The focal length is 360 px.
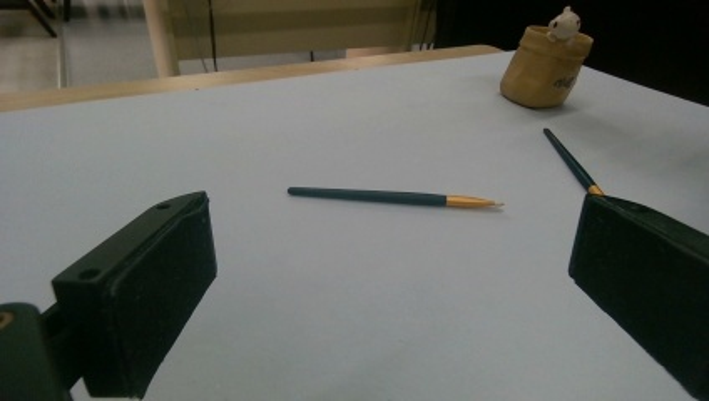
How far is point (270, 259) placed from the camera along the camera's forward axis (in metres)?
0.20

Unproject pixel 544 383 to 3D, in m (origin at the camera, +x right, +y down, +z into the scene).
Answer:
(0.086, 0.083, 0.161)

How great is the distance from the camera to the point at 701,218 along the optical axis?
27.7 cm

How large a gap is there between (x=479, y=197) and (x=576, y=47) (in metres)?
0.25

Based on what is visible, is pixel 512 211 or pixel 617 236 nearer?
pixel 617 236

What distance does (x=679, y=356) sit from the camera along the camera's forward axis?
6.6 centimetres

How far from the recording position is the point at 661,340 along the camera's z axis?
0.228ft

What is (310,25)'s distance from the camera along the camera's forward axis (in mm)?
1582

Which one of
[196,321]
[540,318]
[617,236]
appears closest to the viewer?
[617,236]

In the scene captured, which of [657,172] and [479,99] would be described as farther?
[479,99]

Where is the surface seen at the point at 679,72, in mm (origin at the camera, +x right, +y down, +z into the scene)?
(700, -272, 770)

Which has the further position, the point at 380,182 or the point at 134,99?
the point at 134,99

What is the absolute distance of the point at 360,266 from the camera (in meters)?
0.20

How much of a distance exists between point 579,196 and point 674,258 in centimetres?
24.8

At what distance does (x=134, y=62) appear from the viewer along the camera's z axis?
88.37 inches

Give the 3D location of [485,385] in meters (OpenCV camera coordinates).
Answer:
(0.058, 0.082, 0.158)

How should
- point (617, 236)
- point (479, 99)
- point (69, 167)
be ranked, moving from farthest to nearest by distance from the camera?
point (479, 99) → point (69, 167) → point (617, 236)

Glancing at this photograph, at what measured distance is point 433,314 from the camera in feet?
0.60

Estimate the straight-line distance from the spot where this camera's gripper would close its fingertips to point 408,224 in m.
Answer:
0.13

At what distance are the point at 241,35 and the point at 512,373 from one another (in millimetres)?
1590

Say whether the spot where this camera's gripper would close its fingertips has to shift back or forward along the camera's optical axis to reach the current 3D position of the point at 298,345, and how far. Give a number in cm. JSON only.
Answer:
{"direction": "forward", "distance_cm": 5.1}

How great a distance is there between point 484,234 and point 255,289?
5.79 inches

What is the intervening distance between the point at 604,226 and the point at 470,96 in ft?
1.26

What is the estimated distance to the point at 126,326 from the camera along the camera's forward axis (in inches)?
2.36

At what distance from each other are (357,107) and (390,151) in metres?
0.09

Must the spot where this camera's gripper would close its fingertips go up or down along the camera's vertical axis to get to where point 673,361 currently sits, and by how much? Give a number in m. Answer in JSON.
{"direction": "down", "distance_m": 0.024}

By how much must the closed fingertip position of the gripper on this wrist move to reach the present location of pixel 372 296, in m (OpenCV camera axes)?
(-0.001, 0.044, 0.077)
